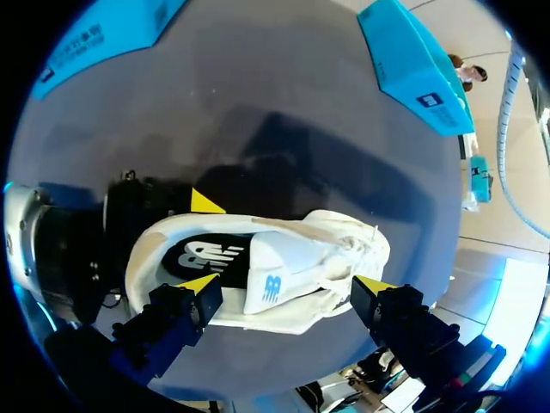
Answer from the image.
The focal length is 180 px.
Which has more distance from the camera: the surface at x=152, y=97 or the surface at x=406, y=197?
The surface at x=406, y=197.

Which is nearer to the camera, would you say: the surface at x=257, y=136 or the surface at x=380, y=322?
The surface at x=380, y=322.

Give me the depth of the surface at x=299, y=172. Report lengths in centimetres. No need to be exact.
About 22 cm.

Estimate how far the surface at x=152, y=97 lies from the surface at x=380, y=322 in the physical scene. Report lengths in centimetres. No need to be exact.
About 29 cm.

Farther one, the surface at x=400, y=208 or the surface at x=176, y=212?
The surface at x=400, y=208.

